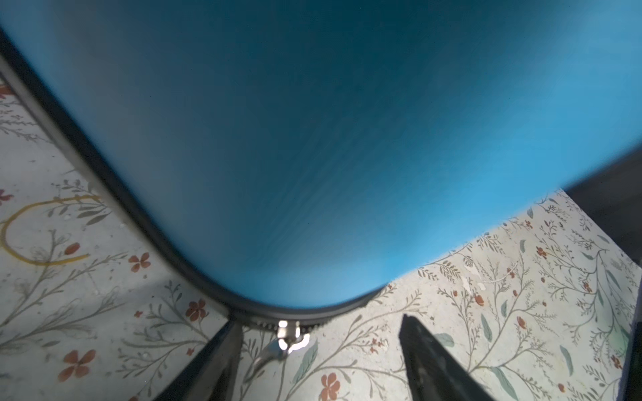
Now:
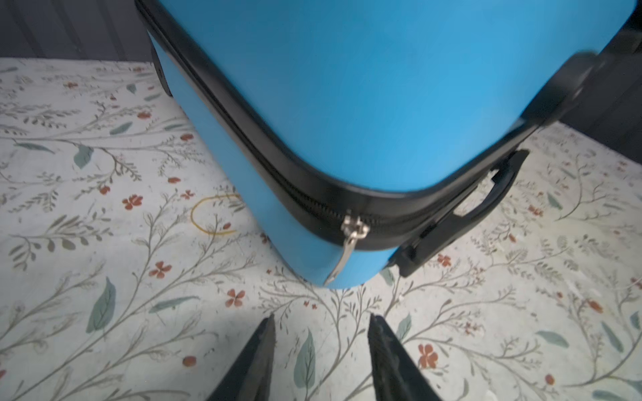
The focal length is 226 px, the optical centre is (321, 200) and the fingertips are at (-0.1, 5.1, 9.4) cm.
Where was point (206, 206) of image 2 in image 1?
[35, 217]
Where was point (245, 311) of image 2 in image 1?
[94, 381]
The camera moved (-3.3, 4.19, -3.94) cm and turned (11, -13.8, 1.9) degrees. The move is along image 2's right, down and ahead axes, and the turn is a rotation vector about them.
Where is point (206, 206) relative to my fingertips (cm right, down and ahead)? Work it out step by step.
Same point in image 1: (35, 217)
Lens distortion: small
Without the rotation = (35, 217) rotated by (-11, 13.8, -1.9) degrees = (140, 260)
Parallax in x = 140 - 206 = -66 px
Pixels from centre = 140 - 321 = -181 px
Depth = (focal length * move right - pixels from centre * move ahead) / parallax = (226 * (-3.3) - (-181) * (-3.94)) / (-66) = (-745.8 - 713.14) / (-66) = -1458.94 / (-66) = 22.1 cm
Right of the camera = (x - centre x) * depth / focal length = (206 - 321) * 22.1 / 226 = -11.2 cm
Down from the camera = (y - centre y) * depth / focal length = (206 - 200) * 22.1 / 226 = 0.6 cm
From the fingertips = (right, down, depth) - fingertips = (-11.2, 0.6, 22.1) - (-0.1, 5.1, 9.4) = (-11.1, -4.5, 12.7) cm
Would the fingertips close on that exact spot? no
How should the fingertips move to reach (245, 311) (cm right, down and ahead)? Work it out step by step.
Same point in image 1: (94, 381)
Lens distortion: small
Without the rotation = (94, 381) rotated by (-11, 13.8, -1.9) degrees = (162, 425)
Parallax in y = 425 - 311 = 114 px
Pixels from centre = 425 - 200 = 225 px
Depth = (focal length * move down - pixels from centre * move ahead) / parallax = (226 * 4.19 - 225 * (-3.94)) / 114 = (946.94 - (-886.5)) / 114 = 1833.44 / 114 = 16.1 cm
Right of the camera ≈ -5.4 cm
Down from the camera ≈ 7.4 cm
From the fingertips = (right, down, depth) - fingertips = (-5.4, 7.4, 16.1) - (-0.1, 5.1, 9.4) = (-5.3, 2.3, 6.7) cm
Would the fingertips close on that exact spot? no
